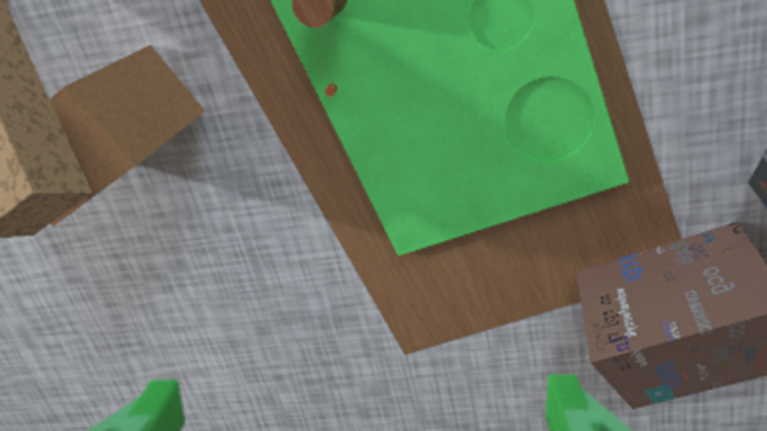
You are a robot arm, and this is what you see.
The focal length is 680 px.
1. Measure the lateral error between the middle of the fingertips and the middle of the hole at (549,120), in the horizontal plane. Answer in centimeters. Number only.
8
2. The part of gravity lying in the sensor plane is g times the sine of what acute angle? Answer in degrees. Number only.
28
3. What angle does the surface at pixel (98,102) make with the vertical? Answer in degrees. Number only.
0
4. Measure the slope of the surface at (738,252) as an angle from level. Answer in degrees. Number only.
90
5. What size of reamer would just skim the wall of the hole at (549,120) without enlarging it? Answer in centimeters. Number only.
5
